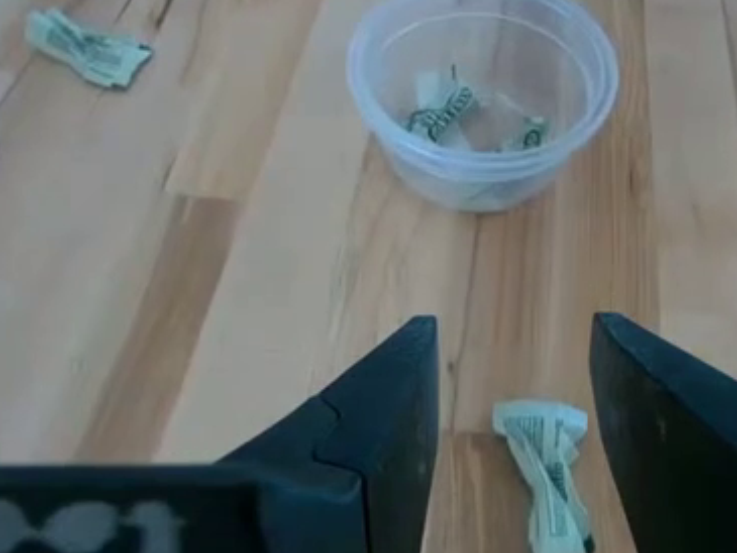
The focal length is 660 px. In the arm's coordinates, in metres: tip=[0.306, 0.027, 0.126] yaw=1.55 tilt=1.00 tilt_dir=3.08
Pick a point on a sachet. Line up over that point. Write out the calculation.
Sachet: at (546, 477)
Where the gripper would land: (473, 529)
Gap right in the image ≈ 0.025 m
Gap up in the image ≈ 0.015 m
Image right, in the arm's axes = (cos(yaw), sin(yaw)) = (cos(1.55), sin(1.55)) = (0.021, 1.000)
Image up, in the arm's axes = (-sin(yaw), cos(yaw)) = (-1.000, 0.021)
Move = gap right × image right + gap up × image up = 0.025 × (0.021, 1.000) + 0.015 × (-1.000, 0.021) = (-0.014, 0.025) m
Goal = tip + move = (0.306, 0.027) + (-0.014, 0.025) = (0.292, 0.052) m
Length of the move = √((-0.014)² + 0.025²) = 0.029 m
Lined up before moving (within 0.02 m)? 0.029 ≥ 0.02, so no
